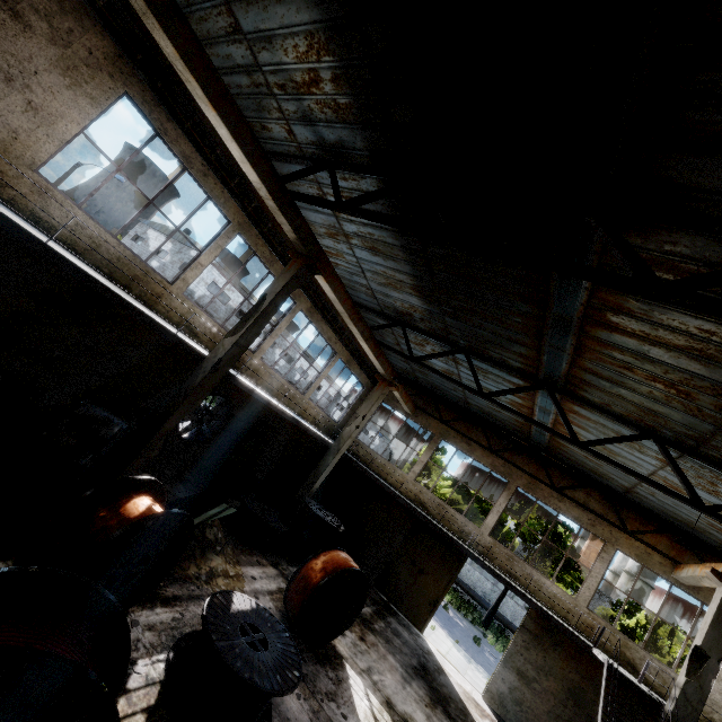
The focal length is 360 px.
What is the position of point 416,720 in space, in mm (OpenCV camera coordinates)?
(1430, 9199, 9242)

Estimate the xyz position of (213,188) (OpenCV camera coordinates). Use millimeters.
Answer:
(-4164, -4866, 10211)

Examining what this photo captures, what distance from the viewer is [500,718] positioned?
43.0ft

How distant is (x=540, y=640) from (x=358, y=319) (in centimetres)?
1406

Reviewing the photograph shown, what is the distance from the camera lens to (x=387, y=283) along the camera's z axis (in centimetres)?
1248

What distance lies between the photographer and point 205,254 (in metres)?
10.8

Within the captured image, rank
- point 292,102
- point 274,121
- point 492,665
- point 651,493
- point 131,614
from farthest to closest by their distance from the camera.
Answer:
point 492,665
point 651,493
point 274,121
point 292,102
point 131,614

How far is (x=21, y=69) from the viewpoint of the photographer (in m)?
6.79

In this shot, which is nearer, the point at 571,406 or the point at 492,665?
the point at 571,406

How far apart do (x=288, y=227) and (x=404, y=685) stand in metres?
13.2

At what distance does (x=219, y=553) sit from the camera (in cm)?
946

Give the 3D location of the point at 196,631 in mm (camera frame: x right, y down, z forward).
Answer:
(-3062, 5040, 6734)

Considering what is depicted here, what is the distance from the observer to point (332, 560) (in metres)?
9.37

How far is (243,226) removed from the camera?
11320 mm

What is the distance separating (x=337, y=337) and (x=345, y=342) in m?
0.70

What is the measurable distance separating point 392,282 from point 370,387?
1015cm

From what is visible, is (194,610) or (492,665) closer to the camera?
(194,610)

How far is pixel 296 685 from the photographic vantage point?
5879 millimetres

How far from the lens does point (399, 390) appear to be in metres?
17.5

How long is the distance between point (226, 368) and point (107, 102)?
6337 mm

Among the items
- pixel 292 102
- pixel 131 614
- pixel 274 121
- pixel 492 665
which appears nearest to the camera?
pixel 131 614

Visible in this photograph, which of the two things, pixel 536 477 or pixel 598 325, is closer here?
pixel 598 325

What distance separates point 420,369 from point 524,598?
10082mm
